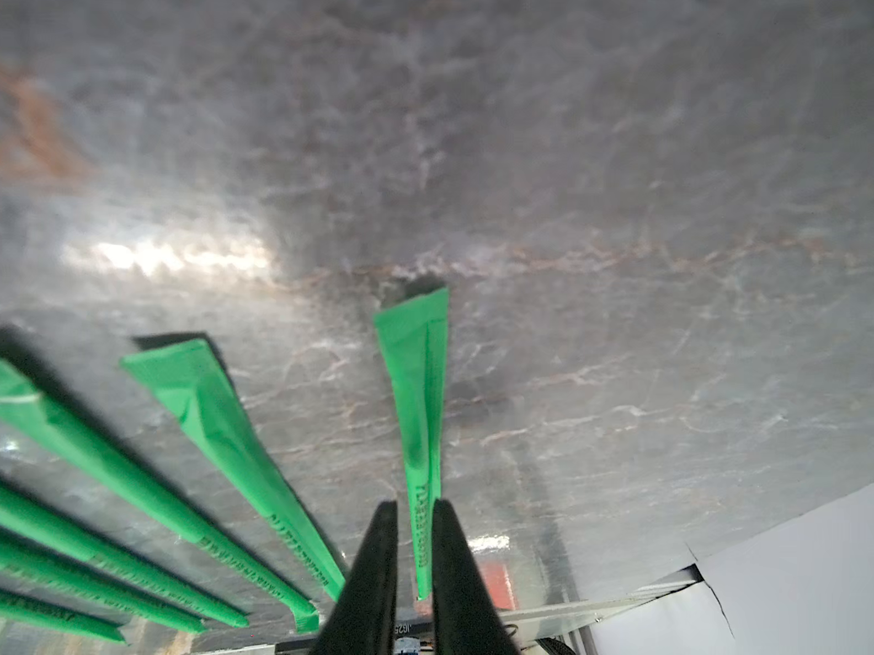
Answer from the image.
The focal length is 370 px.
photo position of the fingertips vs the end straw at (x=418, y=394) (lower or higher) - lower
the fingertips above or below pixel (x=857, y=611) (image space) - above
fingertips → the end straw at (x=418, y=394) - 3.7 cm
